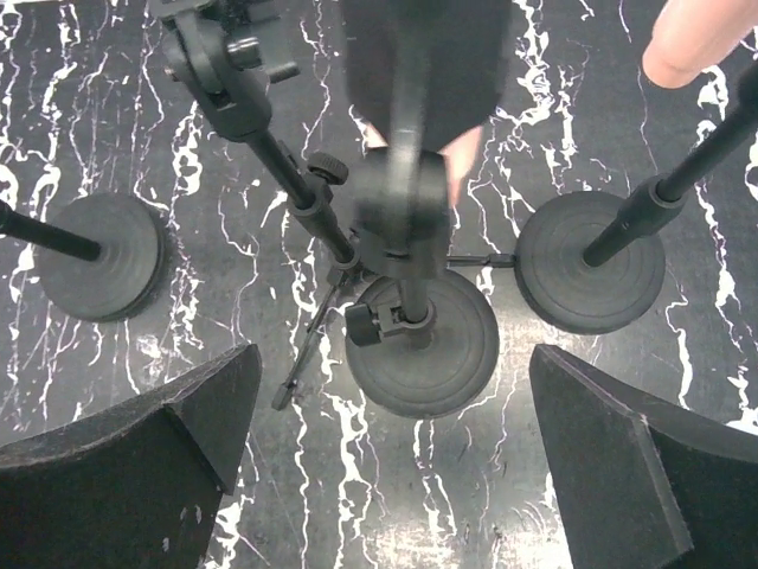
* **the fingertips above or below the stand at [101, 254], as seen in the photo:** below
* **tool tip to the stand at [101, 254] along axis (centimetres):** 20.9
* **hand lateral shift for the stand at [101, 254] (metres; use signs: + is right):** -0.237
